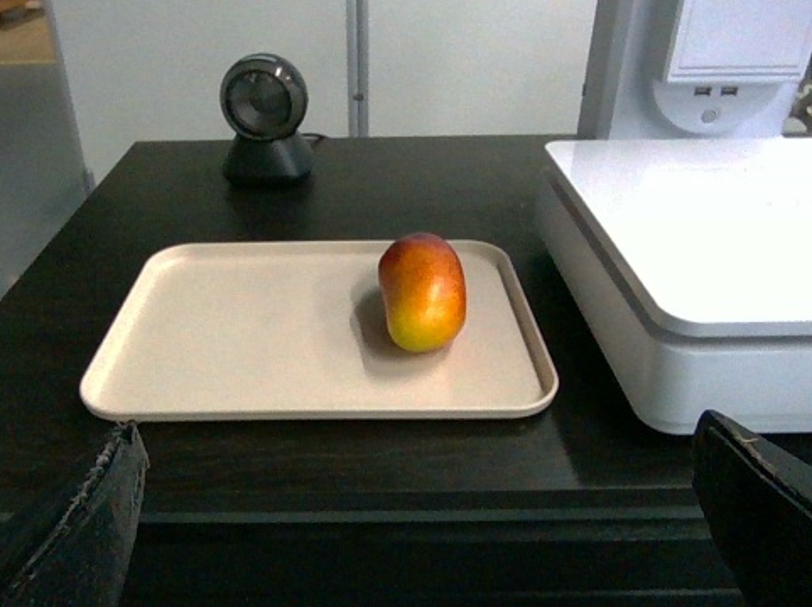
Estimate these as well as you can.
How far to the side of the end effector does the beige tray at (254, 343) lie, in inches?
left by 3.1 inches
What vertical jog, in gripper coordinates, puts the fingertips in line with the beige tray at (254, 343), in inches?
down by 8.2 inches
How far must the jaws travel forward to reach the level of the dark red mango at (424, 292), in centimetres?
30.6 centimetres
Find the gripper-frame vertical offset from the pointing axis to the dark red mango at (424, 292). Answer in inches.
down by 6.2 inches
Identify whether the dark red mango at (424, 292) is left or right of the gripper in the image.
right
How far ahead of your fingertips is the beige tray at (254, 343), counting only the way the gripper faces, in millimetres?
320 millimetres
